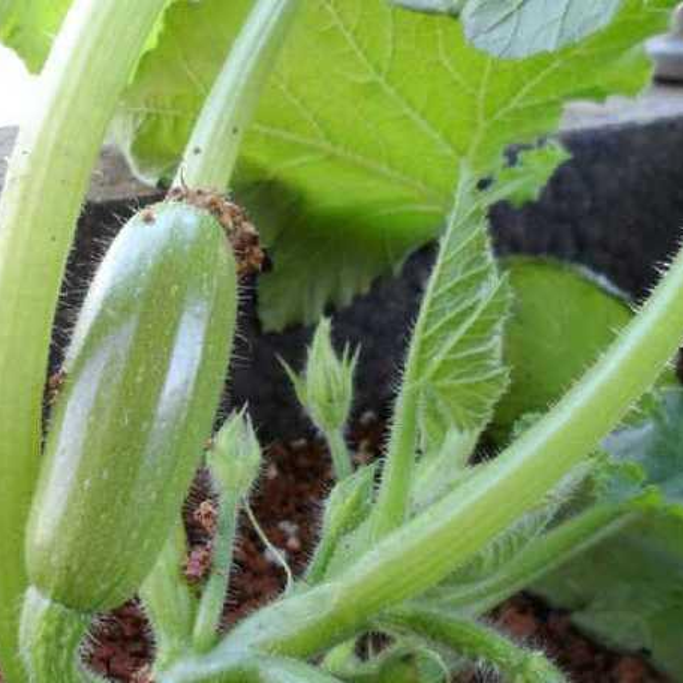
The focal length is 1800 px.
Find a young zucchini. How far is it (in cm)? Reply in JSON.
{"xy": [132, 408], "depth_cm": 52.2}
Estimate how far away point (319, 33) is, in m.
0.666
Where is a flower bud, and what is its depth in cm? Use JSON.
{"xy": [325, 381], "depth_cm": 63.3}
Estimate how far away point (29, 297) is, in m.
0.535
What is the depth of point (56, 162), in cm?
53.5
